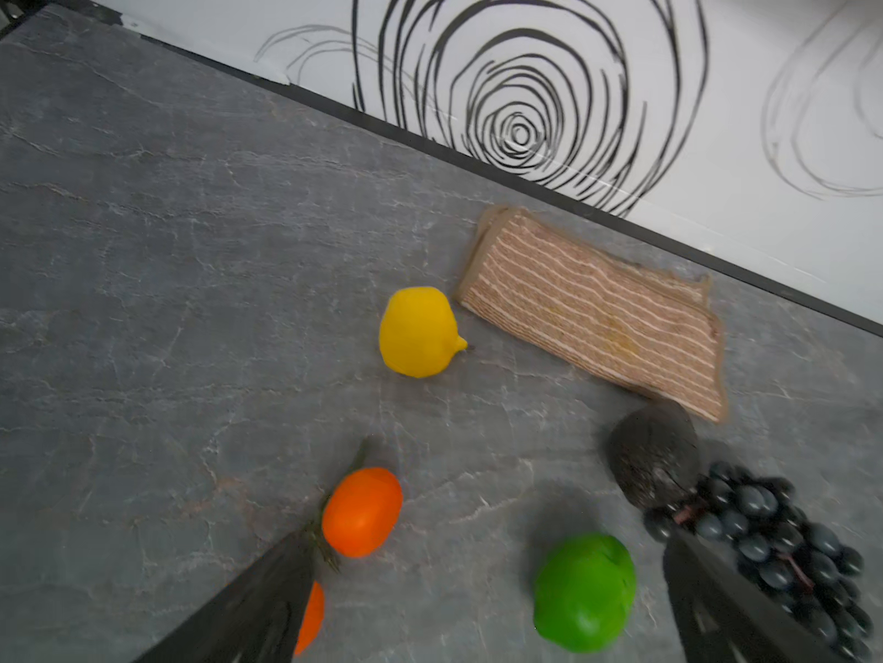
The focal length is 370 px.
- To put the avocado on the opposite side of the lemon in the camera's view, should it be moved right or left?
- Left
- After a horizontal mirror of the image, is the avocado found to the right or left of the lemon?
- Left
- If the items were numbered upward starting from the bottom of the picture, which of the lemon or the avocado gets the larger number?
- The lemon
- Viewing this photo on a small screen that starts at the top and scrolls down, which of the lemon or the avocado comes into view last?
- The avocado
